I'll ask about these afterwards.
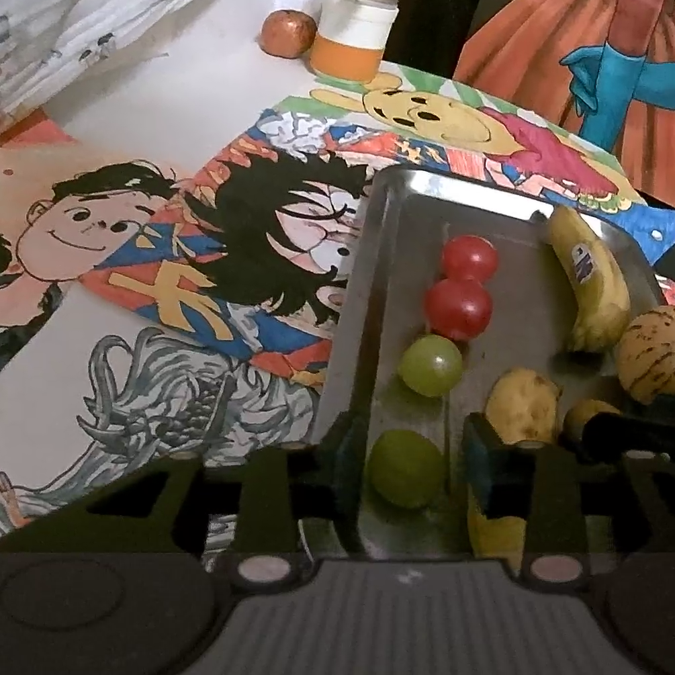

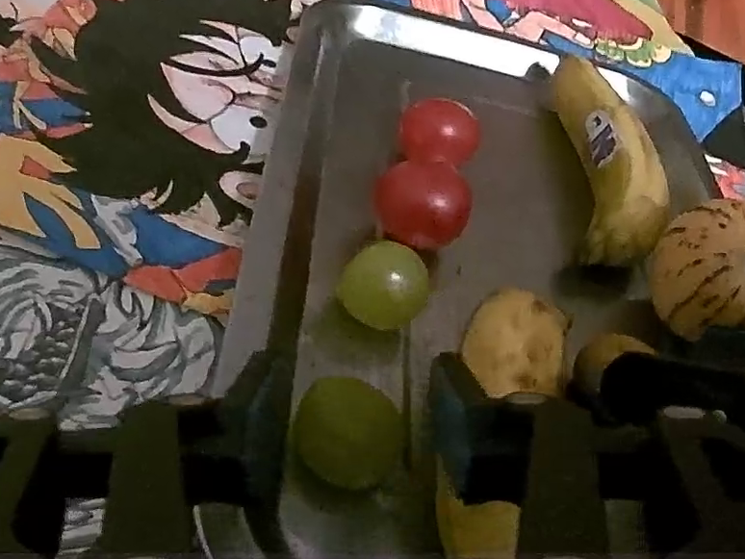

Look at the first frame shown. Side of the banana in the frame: right.
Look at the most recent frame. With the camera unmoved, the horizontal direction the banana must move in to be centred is left.
